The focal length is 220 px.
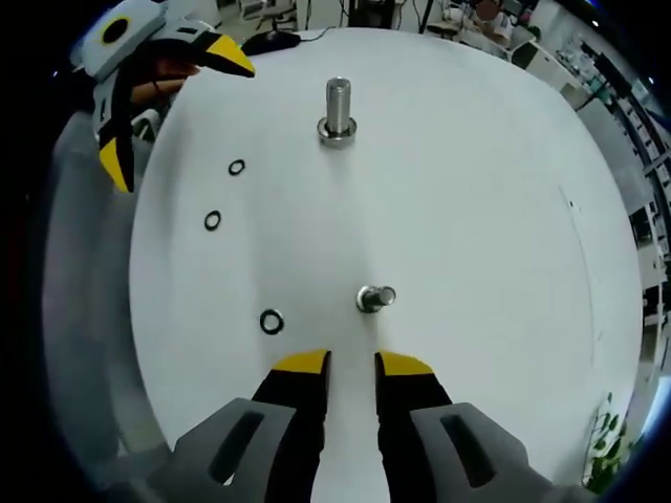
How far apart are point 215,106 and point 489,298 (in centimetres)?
38.2

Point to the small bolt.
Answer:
[374,299]

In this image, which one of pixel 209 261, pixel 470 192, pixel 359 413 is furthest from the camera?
pixel 470 192

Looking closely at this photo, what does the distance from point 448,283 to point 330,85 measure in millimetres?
179

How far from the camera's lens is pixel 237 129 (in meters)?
0.20

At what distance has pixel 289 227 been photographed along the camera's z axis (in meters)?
0.17

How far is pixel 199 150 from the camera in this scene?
0.19 metres

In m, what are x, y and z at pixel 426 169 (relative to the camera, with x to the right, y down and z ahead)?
(0.077, -0.082, 0.189)

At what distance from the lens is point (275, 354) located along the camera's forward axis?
14.7 centimetres

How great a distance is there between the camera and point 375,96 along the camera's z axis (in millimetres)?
214

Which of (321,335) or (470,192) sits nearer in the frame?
(321,335)

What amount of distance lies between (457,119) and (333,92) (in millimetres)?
175

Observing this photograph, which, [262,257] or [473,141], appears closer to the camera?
[262,257]

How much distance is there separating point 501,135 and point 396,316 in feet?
0.92

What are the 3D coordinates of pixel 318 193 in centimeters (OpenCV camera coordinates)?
(-2.1, -5.2, 17.8)

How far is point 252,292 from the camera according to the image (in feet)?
0.52

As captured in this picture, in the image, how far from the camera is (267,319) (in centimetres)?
15.3

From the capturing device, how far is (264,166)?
0.603ft
